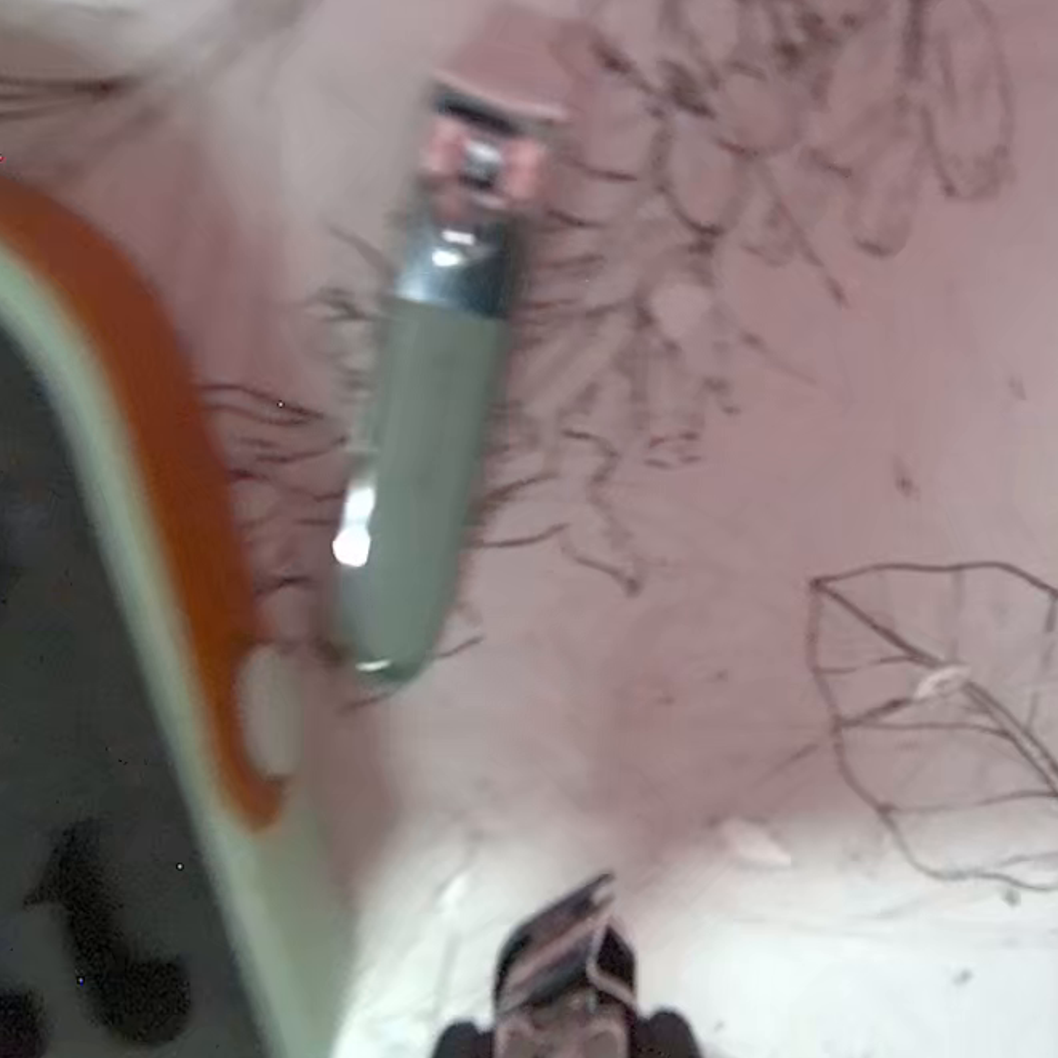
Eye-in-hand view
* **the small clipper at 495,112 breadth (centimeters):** 1.1
